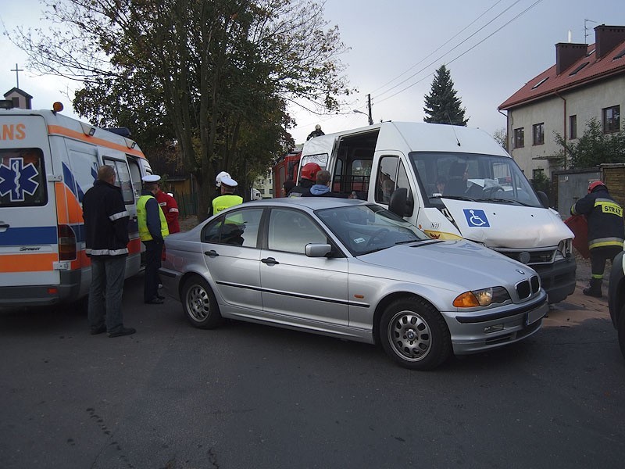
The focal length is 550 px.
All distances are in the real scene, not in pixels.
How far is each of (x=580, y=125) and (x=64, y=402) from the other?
3277cm

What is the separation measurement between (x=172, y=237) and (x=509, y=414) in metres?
4.59

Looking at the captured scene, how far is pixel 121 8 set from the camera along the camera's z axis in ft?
46.9

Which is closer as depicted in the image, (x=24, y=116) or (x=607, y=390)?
(x=607, y=390)

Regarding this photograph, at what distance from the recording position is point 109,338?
20.5 ft

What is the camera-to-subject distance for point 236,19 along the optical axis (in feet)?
47.8

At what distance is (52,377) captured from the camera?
4969mm

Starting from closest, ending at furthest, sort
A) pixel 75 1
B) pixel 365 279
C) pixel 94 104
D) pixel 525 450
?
pixel 525 450 < pixel 365 279 < pixel 75 1 < pixel 94 104

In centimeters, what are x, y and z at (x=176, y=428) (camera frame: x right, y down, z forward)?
(-95, 135, 385)

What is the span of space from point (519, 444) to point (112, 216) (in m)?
4.66

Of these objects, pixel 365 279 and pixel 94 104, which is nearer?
pixel 365 279

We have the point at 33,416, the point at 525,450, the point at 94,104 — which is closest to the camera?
the point at 525,450

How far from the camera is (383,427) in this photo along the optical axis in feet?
12.5

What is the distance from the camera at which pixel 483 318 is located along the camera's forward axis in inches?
179

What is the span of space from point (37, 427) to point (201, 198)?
13605 mm

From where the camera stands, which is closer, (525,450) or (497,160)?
(525,450)

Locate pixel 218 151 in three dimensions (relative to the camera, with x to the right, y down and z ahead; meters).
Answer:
(-4.62, -4.08, 27.17)

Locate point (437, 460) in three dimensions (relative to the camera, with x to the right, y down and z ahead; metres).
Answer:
(0.75, 1.36, 3.33)

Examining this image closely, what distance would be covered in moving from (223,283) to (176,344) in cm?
82

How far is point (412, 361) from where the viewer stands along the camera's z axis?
4812 millimetres

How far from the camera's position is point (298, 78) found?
18672 millimetres

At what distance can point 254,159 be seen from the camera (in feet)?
116

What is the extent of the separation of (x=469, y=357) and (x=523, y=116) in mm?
36157
